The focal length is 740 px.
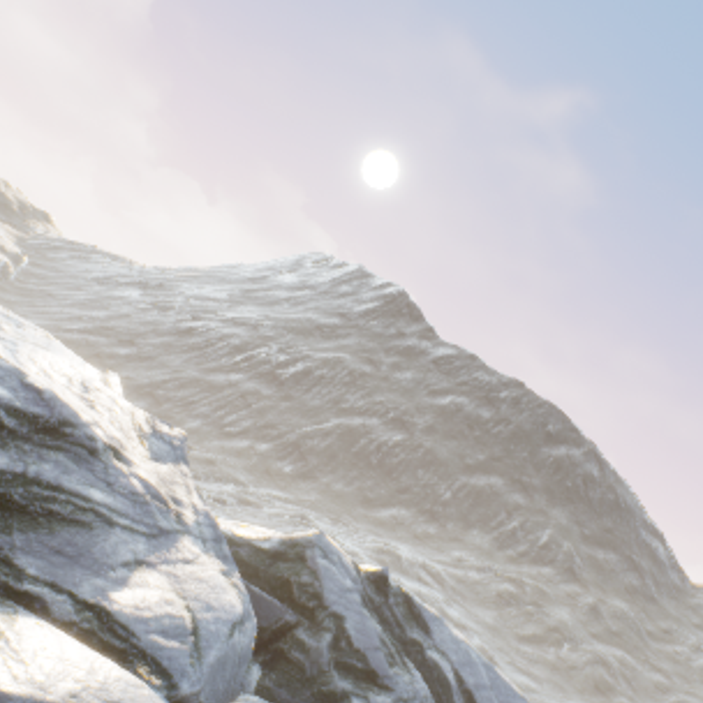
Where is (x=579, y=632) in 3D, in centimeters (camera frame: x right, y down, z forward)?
(2339, 2876, 7506)

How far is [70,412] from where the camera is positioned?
58.5ft

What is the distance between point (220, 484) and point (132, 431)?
55.4m

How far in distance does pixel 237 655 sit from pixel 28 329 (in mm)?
10717

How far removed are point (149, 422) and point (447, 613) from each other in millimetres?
45324

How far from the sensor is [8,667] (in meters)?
11.4

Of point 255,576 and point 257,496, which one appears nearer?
point 255,576

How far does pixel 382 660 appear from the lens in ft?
75.1

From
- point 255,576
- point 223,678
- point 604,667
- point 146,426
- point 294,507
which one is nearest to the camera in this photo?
point 223,678

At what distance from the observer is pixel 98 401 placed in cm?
2013

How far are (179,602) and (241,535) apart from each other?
9979 mm

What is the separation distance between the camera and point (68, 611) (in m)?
14.3

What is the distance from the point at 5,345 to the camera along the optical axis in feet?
61.2

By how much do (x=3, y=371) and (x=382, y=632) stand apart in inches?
552

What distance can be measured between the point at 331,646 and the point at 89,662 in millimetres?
10697

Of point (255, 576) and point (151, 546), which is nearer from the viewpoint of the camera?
point (151, 546)

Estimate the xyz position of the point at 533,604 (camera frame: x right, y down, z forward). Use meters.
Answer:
(19.11, 26.54, 76.96)

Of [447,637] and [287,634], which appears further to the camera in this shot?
[447,637]

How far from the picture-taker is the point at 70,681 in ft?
39.9

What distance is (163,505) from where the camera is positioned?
62.9 ft

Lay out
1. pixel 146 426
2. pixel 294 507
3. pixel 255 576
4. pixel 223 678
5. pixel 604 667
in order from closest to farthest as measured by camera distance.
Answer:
pixel 223 678 < pixel 146 426 < pixel 255 576 < pixel 604 667 < pixel 294 507

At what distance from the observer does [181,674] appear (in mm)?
14755

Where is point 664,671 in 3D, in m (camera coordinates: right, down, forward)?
(33.91, 34.62, 78.96)
